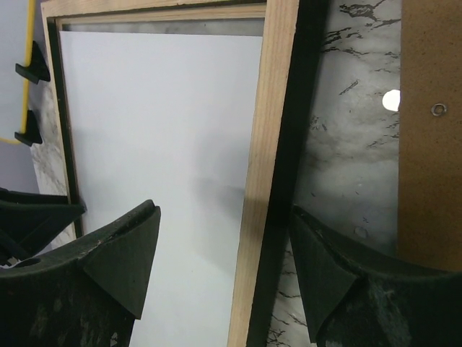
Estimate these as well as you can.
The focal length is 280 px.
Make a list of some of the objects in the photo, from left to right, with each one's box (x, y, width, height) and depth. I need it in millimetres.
1. wooden frame: [42, 0, 286, 347], 109 mm
2. white paper sheet: [61, 32, 201, 315], 209 mm

